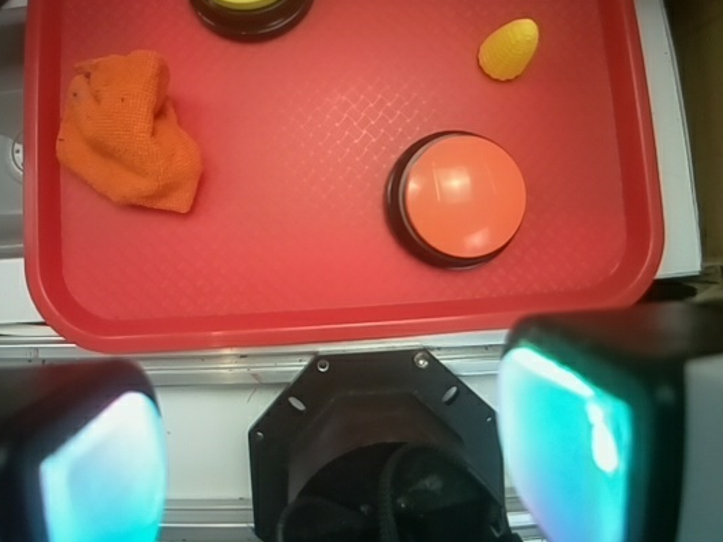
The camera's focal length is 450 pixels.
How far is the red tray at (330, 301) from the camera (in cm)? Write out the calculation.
Actual size: about 42.0 cm
Opposite edges: (26, 131), (646, 96)
Size in pixels = sqrt((646 - 26)^2 + (131 - 96)^2) = 621 px
Distance = focal length * actual size / size in pixels = 450 * 42.0 / 621 = 30.4 cm
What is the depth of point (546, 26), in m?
0.309
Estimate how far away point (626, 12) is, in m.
0.299
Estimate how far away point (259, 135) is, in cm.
30.3
